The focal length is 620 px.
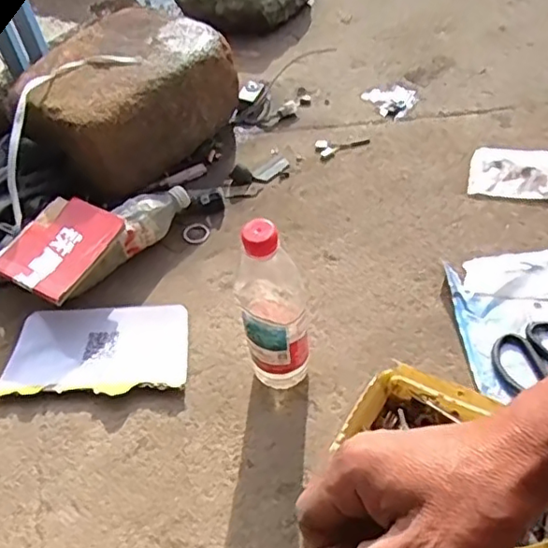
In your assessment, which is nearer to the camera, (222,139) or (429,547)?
(429,547)

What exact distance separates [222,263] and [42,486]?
1.078 ft

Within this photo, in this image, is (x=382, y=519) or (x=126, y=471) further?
(x=126, y=471)

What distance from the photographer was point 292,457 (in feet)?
2.053

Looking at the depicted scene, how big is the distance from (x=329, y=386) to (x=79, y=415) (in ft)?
0.898

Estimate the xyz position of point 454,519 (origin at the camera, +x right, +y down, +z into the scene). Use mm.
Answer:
(80, 109, 274)

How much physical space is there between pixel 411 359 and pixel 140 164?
1.472ft

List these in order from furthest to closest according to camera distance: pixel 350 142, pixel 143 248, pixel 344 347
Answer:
pixel 350 142 → pixel 143 248 → pixel 344 347

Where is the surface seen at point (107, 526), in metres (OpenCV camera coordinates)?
(-0.159, 0.240, 0.588)

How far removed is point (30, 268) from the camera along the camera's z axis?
0.720 meters

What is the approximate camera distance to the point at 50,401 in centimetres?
68.0

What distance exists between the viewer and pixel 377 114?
3.050 feet

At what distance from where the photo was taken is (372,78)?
97.8 cm

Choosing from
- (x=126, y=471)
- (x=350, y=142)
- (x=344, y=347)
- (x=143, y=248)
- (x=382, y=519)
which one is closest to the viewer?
(x=382, y=519)

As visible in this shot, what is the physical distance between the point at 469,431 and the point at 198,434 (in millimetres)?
394

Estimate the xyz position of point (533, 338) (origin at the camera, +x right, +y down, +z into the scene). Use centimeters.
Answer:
(28.4, 7.1, 67.6)

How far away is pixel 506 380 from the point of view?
651 mm

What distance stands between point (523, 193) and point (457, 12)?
37.1 cm

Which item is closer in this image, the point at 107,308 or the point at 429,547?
the point at 429,547

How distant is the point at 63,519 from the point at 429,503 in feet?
1.442

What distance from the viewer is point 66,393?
2.233ft

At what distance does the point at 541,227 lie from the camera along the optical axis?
76.6 cm

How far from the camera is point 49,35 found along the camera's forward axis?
1.021m
